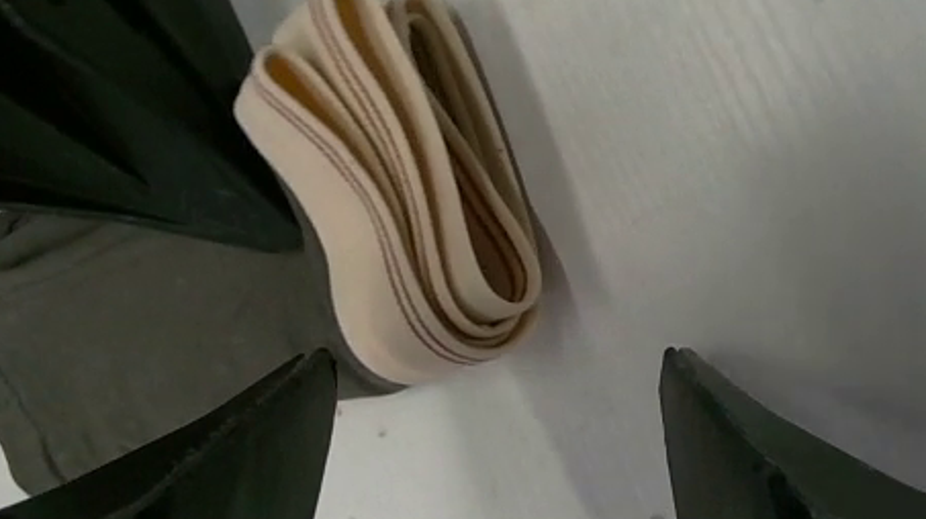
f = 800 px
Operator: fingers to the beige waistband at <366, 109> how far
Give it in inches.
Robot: 2.1 inches
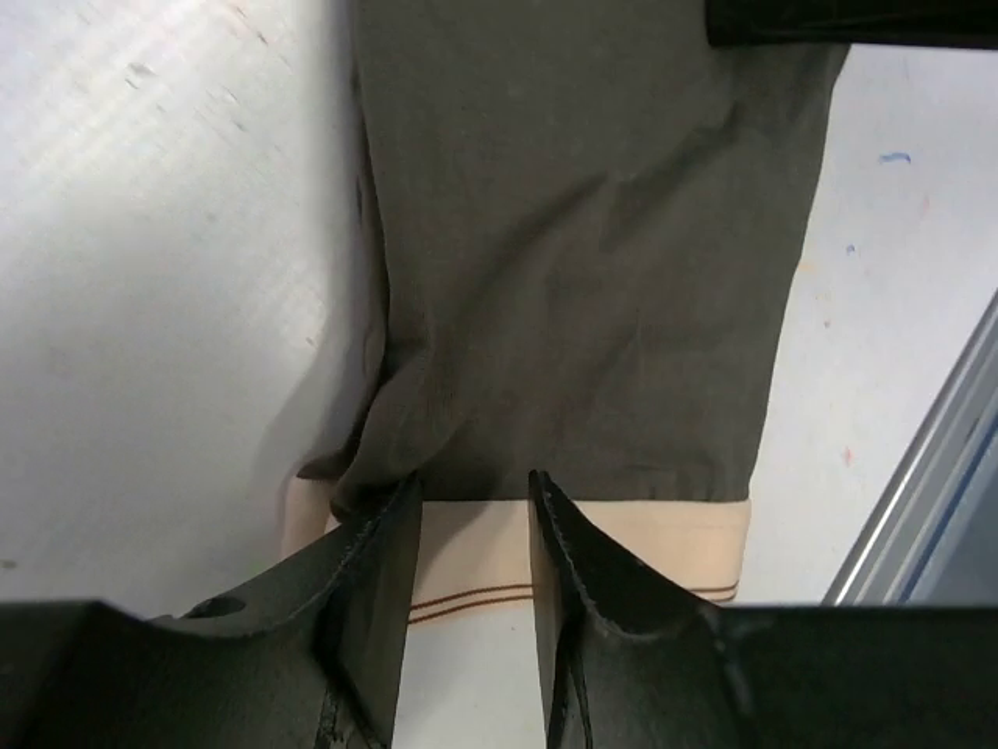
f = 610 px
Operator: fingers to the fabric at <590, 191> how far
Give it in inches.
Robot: 3.2 inches
